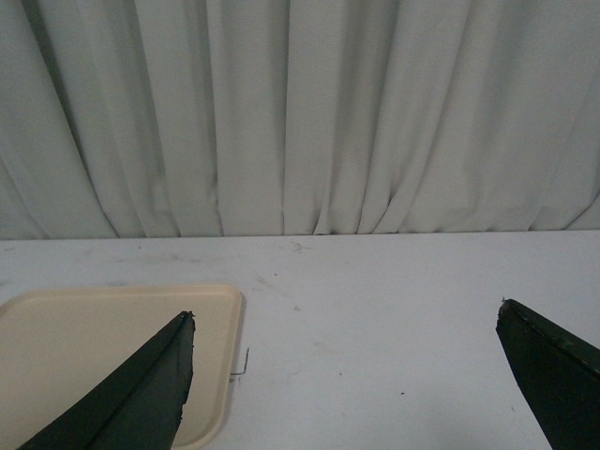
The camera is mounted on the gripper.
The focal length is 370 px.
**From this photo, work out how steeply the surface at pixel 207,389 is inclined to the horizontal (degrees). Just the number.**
0

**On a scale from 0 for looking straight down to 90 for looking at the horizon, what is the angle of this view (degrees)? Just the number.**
60

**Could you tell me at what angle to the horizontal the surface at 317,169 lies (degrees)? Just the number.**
78

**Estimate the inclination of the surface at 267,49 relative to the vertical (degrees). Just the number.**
3

